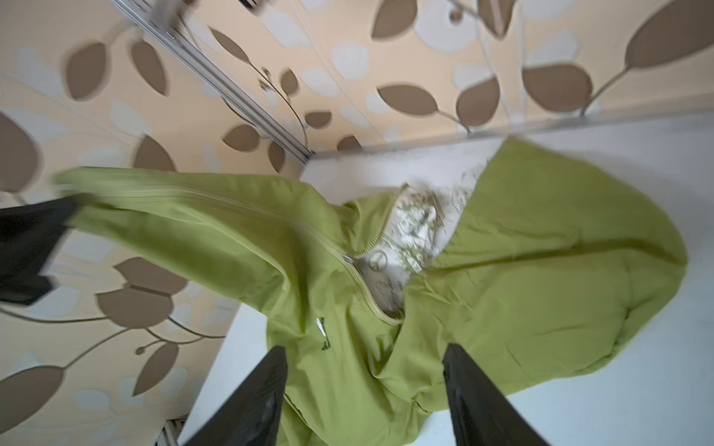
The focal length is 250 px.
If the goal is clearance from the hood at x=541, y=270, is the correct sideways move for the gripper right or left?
left
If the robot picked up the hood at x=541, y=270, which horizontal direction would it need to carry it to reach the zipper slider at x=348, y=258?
left
